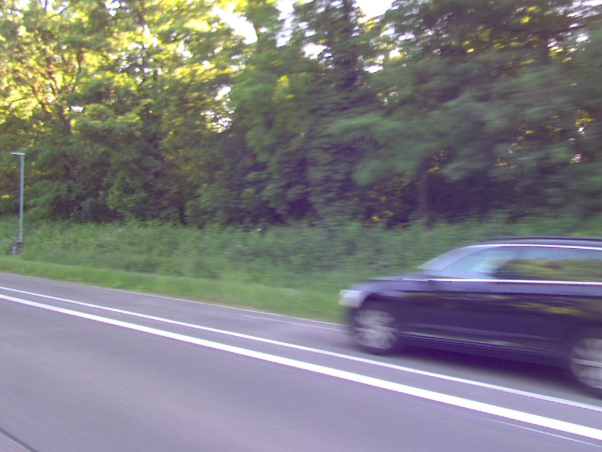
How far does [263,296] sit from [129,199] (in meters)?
22.6

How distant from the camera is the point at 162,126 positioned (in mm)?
32494

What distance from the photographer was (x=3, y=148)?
4481 centimetres

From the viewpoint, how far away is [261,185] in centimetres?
2284

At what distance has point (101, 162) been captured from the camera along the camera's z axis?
37377 mm

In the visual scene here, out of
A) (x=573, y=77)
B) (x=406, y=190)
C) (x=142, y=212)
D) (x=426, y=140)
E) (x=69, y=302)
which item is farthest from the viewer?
(x=406, y=190)

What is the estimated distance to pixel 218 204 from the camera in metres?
24.0

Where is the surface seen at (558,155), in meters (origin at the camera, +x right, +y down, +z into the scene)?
(5.99, -1.59, 13.14)

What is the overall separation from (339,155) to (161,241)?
912 cm

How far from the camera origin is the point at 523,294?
5.62m

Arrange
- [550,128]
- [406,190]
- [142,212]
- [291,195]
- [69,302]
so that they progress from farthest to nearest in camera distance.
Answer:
[406,190], [142,212], [291,195], [550,128], [69,302]

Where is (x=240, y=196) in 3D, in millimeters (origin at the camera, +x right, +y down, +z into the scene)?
(-2685, -1285, 26456)

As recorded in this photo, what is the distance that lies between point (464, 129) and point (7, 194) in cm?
4171

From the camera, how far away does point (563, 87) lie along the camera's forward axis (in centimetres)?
1317

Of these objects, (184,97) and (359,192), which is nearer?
(359,192)

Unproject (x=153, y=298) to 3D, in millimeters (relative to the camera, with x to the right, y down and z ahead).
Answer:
(-3250, 1547, 13368)

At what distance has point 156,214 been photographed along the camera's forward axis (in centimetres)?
3391

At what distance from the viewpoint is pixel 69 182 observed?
122ft

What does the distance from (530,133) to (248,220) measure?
12.9 metres

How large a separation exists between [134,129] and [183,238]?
9519mm

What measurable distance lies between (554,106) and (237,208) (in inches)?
572

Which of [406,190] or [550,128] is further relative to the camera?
[406,190]

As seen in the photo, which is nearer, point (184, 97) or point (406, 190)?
point (184, 97)
